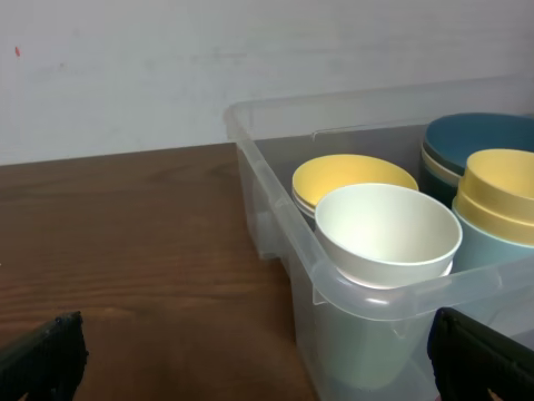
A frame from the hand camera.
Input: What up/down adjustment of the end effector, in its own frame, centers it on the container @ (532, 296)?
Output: The up/down offset of the container @ (532, 296) from the tool axis, in gripper coordinates, is 5.9 centimeters down.
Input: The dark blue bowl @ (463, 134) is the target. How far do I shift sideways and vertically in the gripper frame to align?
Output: Move the gripper 24.7 centimeters right and 4.1 centimeters down.
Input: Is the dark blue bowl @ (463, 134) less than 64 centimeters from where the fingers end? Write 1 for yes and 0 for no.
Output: 1
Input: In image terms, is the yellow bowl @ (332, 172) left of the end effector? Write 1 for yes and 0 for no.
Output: 0
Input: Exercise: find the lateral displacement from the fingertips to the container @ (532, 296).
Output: Looks like 15.4 centimeters right.
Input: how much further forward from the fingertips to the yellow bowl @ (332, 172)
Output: It's 28.4 centimeters.
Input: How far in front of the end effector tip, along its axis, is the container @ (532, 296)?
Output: Something like 8.1 centimeters.
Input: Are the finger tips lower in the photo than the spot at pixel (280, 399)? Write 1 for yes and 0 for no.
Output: 0.
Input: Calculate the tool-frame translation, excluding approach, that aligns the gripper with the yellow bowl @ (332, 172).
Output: In gripper coordinates, pointing the fingers straight at the yellow bowl @ (332, 172) calls for a shift of 8.7 centimeters right and 6.7 centimeters down.
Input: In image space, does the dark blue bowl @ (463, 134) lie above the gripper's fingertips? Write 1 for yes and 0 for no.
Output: 1.
